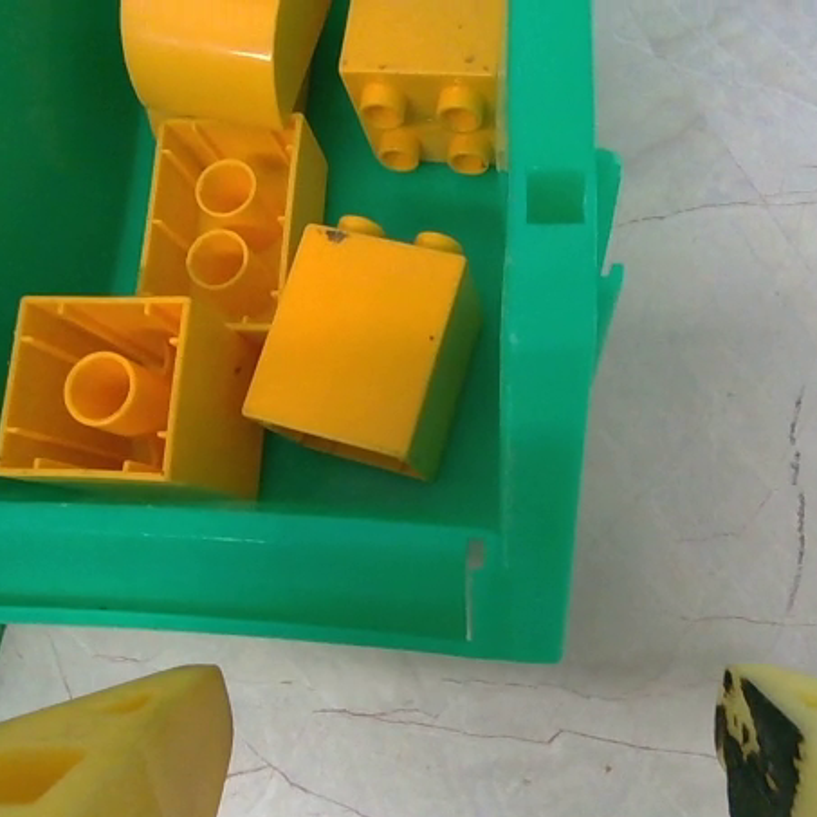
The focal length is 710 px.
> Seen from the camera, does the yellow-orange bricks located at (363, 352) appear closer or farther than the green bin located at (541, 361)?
farther
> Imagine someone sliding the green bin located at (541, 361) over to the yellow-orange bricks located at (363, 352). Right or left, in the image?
left
